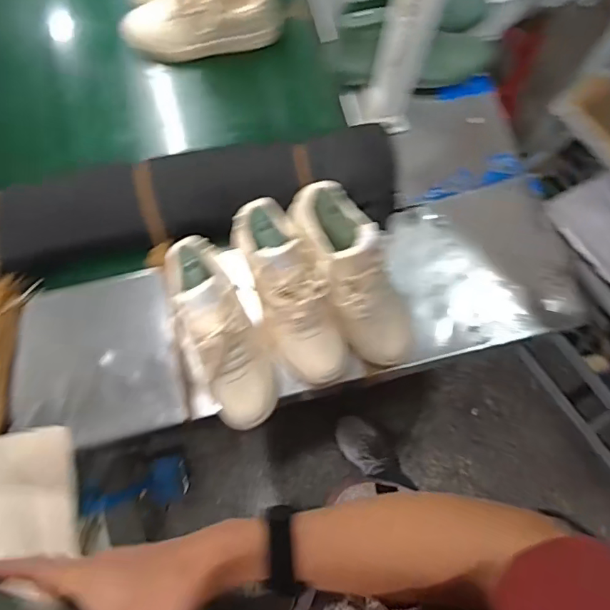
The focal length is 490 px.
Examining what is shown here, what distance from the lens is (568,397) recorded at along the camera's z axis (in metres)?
1.362

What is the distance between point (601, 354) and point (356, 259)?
81.1 centimetres

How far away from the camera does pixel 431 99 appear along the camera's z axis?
809 mm

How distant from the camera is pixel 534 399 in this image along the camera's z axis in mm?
1374

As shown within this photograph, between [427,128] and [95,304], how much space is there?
59.6 cm

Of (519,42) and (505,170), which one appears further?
(519,42)

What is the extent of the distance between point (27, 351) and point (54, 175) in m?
0.284

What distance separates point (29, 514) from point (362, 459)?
0.913 meters

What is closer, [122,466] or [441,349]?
[441,349]

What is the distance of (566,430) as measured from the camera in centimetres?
134.8

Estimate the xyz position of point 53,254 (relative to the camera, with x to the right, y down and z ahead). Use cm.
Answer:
(-41.2, -8.3, 79.0)

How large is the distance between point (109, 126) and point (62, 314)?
365mm

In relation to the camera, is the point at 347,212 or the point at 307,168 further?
the point at 307,168

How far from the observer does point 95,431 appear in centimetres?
69.2

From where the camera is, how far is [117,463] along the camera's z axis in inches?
47.50

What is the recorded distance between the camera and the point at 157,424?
68.6cm

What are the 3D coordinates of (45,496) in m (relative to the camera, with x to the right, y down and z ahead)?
(-0.272, 0.200, 0.507)

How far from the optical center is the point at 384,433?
1378mm

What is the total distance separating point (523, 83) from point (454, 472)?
1190mm

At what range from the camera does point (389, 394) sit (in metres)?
1.394

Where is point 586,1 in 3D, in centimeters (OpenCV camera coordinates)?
(79.6, -85.9, 139.4)

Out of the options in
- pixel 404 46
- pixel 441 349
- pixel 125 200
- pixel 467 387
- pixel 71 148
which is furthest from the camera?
pixel 467 387

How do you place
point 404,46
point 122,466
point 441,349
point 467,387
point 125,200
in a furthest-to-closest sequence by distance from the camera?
point 467,387, point 122,466, point 125,200, point 441,349, point 404,46
